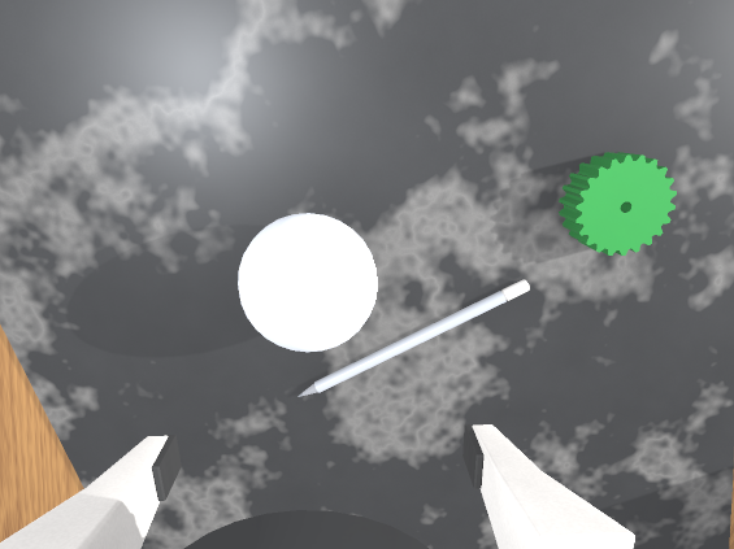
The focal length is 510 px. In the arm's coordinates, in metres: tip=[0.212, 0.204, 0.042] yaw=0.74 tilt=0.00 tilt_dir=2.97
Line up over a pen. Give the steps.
Pen: pixel (418, 336)
Going straight down, the gripper lands at: (330, 340)
Offset right in the picture: about 0.047 m
Offset up in the picture: about -0.023 m
Picture right, in the arm's axes = (cos(yaw), sin(yaw)) = (cos(0.74), sin(0.74)) = (0.738, 0.674)
Picture up, in the arm's axes = (-sin(yaw), cos(yaw)) = (-0.674, 0.738)
Move = offset right * picture right + offset up * picture up = 0.047 * (0.738, 0.674) + (-0.023) * (-0.674, 0.738) = (0.050, 0.015) m
New position = tip + move = (0.212, 0.204) + (0.050, 0.015) = (0.262, 0.219) m
Length of the move = sqrt(0.050^2 + 0.015^2) = 0.052 m
Lined up before moving (within 0.02 m)? 0.052 >= 0.02, so no
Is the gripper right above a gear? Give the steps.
Gear: pixel (617, 203)
Going straight down, the gripper lands at: (330, 340)
Offset right in the picture: about 0.141 m
Offset up in the picture: about 0.052 m
Picture right, in the arm's axes = (cos(yaw), sin(yaw)) = (cos(0.74), sin(0.74)) = (0.738, 0.674)
Picture up, in the arm's axes = (-sin(yaw), cos(yaw)) = (-0.674, 0.738)
Move = offset right * picture right + offset up * picture up = 0.141 * (0.738, 0.674) + 0.052 * (-0.674, 0.738) = (0.069, 0.133) m
New position = tip + move = (0.212, 0.204) + (0.069, 0.133) = (0.281, 0.337) m
Length of the move = sqrt(0.069^2 + 0.133^2) = 0.150 m
Lined up (within 0.02 m)? 0.150 >= 0.02, so no
